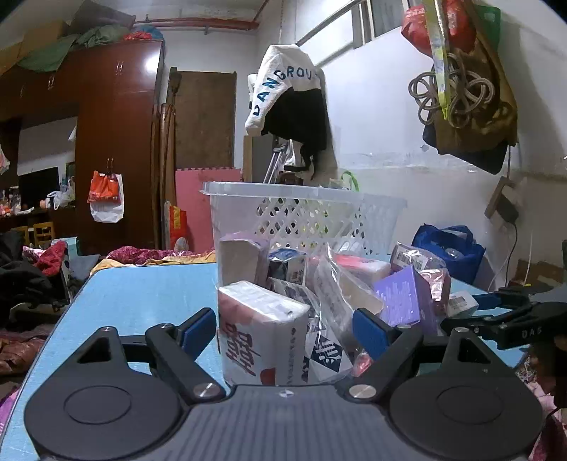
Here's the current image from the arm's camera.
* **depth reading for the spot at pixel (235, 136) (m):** 2.74
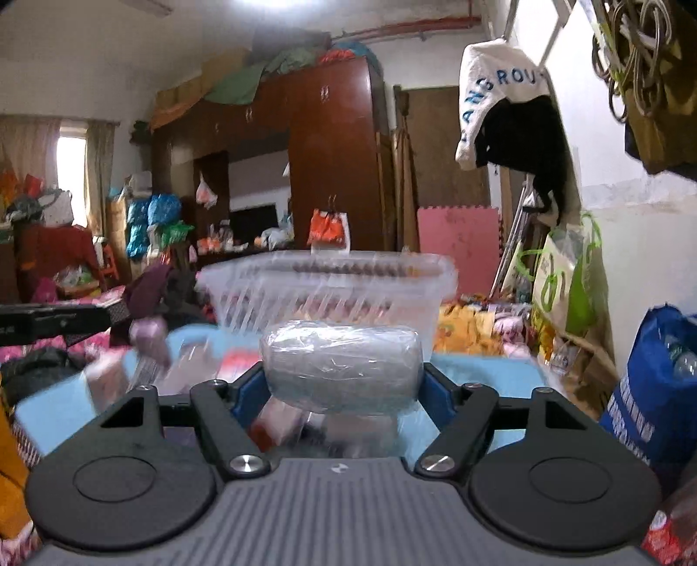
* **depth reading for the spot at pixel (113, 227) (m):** 2.95
